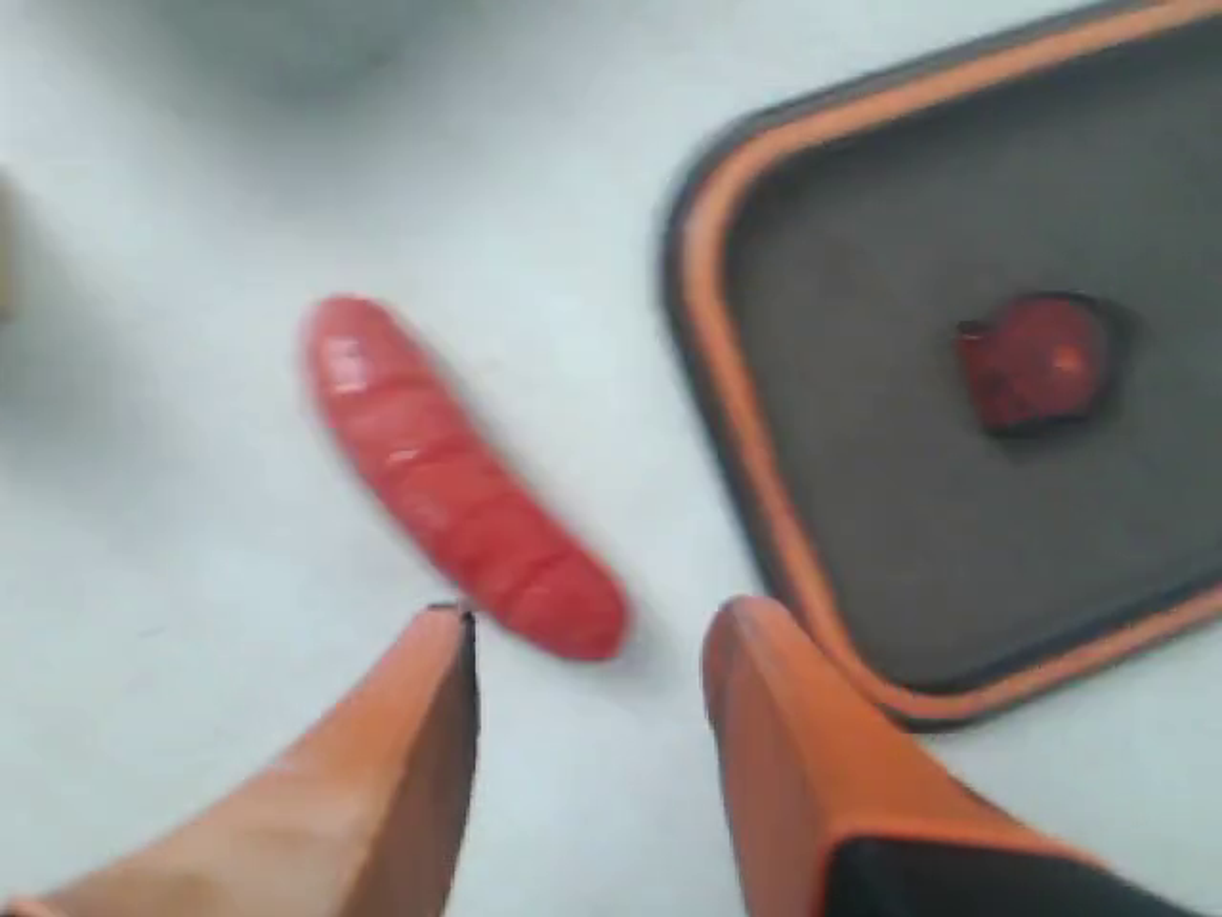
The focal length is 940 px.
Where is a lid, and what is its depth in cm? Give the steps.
Location: (898, 438)
Endpoints: (913, 62), (1106, 666)
Span in the image = sqrt((1106 - 913)**2 + (666 - 62)**2) = 634 px
Real span ~ 16.2 cm
Distance from the camera = focal length * real span / span in the image = 940 * 16.2 / 634 = 24.0 cm
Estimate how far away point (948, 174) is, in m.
0.236
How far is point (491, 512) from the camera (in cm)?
19.5
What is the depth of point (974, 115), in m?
0.236
